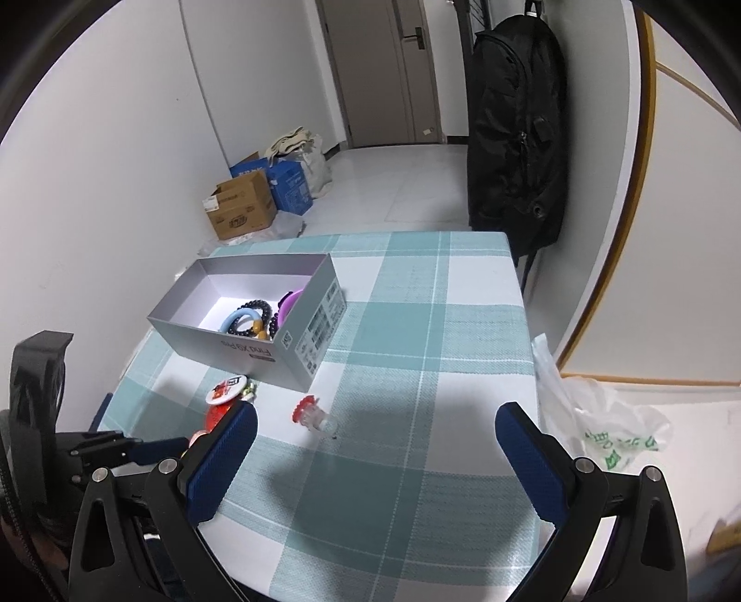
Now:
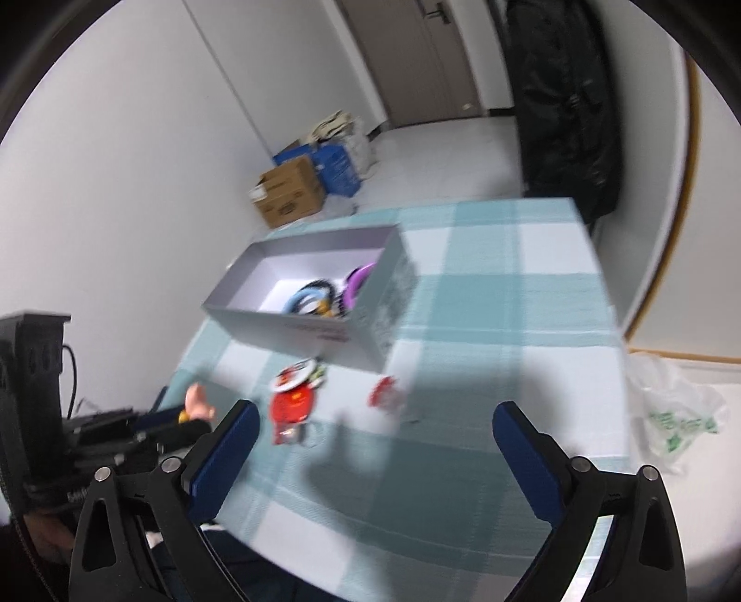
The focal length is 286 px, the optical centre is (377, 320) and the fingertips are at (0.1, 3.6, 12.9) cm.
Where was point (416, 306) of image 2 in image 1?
[342, 331]
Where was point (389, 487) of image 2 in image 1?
[310, 497]
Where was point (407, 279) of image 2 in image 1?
[336, 304]
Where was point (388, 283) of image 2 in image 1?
[317, 308]
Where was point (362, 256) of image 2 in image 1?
[295, 282]
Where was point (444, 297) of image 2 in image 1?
[370, 324]
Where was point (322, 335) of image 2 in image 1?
[253, 355]
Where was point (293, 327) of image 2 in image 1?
[228, 345]
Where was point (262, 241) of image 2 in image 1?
[207, 258]
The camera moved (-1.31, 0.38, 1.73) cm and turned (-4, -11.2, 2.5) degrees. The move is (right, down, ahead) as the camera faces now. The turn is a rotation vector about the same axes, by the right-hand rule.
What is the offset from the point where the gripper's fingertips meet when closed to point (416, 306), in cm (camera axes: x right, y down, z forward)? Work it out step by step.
Match in image 1: (342, 331)
Lens distortion: small
With the camera's turn undone = (342, 331) rotated by (4, 11.2, -2.5) degrees = (398, 311)
Shift in x = 398 - 416 = -18 px
Pixels from centre = 398 - 377 = 21 px
Depth = (focal length · move right - pixels from centre · move ahead) / shift = (286 · (-1.31) - 21 · 1.73) / (-18) = (-374.66 - 36.33) / (-18) = -410.99 / (-18) = 22.8 cm
Right of the camera = (x - centre x) · depth / focal length = (416 - 377) · 22.8 / 286 = 3.1 cm
Down from the camera = (y - centre y) · depth / focal length = (306 - 320) · 22.8 / 286 = -1.1 cm
Offset = (right, down, depth) - fingertips = (3.1, -1.1, 22.8) - (0.1, 3.6, 12.9) = (3.0, -4.7, 9.9) cm
Would closing now pinch that exact spot? no
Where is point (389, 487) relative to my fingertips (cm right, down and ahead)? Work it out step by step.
Match in image 1: (310, 497)
Lens distortion: too large to triangulate
Depth by eye ≈ 14.9 cm
Right of the camera ≈ 0.7 cm
Down from the camera ≈ 9.9 cm
Offset = (right, down, depth) - fingertips = (0.7, 9.9, 14.9) - (0.1, 3.6, 12.9) = (0.6, 6.3, 2.0) cm
Would closing now pinch that exact spot? no
